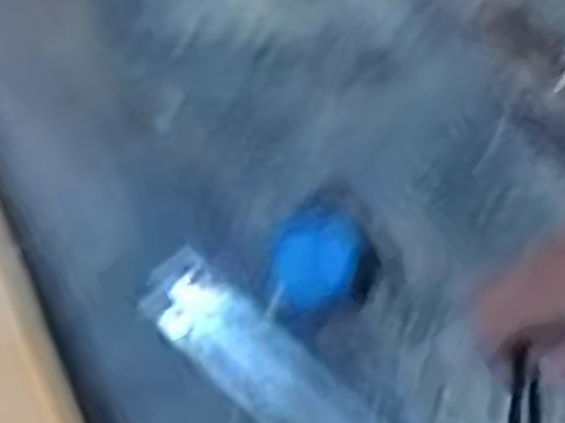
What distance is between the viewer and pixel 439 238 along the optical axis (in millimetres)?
759

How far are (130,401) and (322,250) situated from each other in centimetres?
16.6

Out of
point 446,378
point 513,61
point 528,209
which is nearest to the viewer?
point 446,378

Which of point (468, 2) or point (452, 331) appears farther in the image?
point (468, 2)

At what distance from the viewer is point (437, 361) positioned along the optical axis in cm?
69.3

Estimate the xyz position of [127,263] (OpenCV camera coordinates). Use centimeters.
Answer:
(-10.3, 3.5, 74.2)

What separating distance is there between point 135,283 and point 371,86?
0.248 m

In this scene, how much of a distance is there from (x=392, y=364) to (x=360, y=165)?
169mm

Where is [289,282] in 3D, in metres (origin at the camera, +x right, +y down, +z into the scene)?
(0.004, 0.047, 0.735)

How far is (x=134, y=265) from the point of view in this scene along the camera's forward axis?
2.441 ft

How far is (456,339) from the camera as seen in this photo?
70.1 cm

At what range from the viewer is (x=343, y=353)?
2.310 feet

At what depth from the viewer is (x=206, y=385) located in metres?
0.692

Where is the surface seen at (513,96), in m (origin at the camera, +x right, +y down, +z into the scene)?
(0.174, -0.086, 0.839)

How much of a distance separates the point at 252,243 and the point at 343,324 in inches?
3.53

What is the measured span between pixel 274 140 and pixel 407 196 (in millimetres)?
116

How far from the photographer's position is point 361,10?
0.915 metres

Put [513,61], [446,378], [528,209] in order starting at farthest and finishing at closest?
[513,61]
[528,209]
[446,378]

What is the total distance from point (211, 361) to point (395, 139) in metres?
0.229

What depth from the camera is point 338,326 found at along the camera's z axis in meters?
0.715

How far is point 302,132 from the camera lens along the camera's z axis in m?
0.835

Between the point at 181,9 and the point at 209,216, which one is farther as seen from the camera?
the point at 181,9

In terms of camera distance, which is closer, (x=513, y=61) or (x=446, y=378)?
(x=446, y=378)
